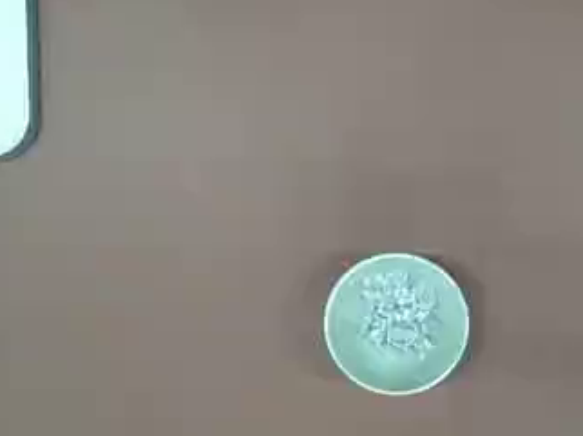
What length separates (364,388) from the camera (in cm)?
59.8

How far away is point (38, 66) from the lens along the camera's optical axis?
2.191 ft

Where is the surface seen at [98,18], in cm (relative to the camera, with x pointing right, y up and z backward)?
(-16.5, 17.2, -65.7)

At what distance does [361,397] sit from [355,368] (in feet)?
0.16

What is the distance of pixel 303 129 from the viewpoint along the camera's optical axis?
0.63 m

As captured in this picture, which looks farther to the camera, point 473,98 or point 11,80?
point 11,80

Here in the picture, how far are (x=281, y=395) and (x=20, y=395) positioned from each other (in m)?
0.25

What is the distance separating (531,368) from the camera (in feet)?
2.00

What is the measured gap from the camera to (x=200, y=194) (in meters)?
0.65

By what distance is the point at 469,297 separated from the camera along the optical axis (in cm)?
61.7

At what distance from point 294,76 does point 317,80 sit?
0.02 m

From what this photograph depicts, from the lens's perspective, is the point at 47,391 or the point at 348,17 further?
the point at 47,391

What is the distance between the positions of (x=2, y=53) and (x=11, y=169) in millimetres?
100

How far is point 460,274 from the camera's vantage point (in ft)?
2.03

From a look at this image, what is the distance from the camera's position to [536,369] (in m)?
0.61

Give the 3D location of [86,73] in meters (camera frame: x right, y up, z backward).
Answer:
(-0.178, 0.126, -0.662)

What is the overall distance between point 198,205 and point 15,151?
170mm

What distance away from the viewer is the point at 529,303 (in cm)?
60.9

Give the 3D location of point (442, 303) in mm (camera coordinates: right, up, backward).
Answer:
(131, -74, -596)

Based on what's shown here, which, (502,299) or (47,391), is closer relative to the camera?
(502,299)

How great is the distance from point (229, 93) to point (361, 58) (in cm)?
12.0
